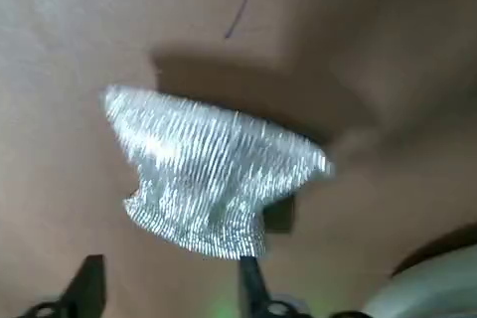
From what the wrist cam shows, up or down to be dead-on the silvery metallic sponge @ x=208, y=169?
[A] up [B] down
A
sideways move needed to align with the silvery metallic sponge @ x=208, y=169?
right 0.5 inches
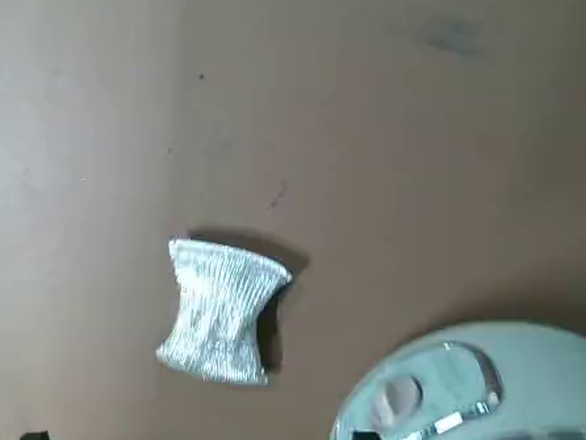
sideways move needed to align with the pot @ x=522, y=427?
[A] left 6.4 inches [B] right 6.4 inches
B
